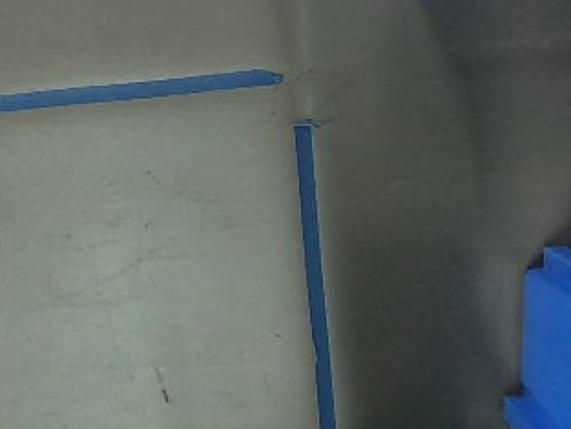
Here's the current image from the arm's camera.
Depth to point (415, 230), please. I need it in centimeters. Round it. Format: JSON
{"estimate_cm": 52}

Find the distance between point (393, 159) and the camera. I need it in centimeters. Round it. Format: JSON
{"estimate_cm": 52}

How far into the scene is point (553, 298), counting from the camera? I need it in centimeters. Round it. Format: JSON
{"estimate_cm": 47}

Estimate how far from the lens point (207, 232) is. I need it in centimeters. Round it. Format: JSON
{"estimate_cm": 52}

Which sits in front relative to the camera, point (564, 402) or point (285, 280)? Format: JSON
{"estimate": "point (564, 402)"}

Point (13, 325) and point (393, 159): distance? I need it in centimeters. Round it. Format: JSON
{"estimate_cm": 26}

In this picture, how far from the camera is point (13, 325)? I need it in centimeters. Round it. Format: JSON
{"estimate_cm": 53}

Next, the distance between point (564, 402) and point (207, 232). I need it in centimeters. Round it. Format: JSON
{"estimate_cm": 23}

